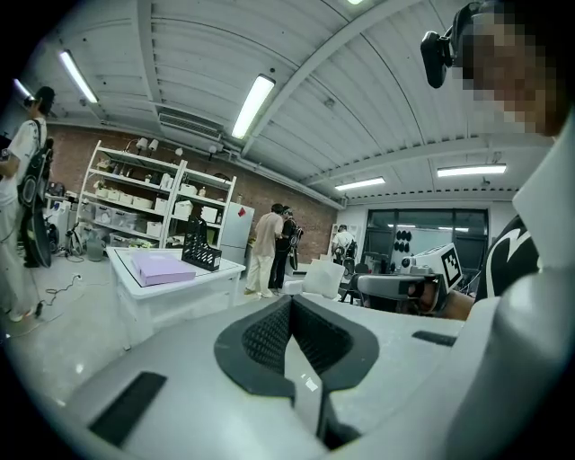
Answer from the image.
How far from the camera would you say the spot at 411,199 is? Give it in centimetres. About 297.6 cm from the camera.
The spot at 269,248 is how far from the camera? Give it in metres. About 2.099 m from the camera.
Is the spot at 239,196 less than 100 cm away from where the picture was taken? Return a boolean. False
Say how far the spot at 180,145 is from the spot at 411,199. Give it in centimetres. approx 596.3 cm
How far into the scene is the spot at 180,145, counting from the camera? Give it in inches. Its depth is about 88.2 in.
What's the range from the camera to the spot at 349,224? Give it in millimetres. About 4668 mm.
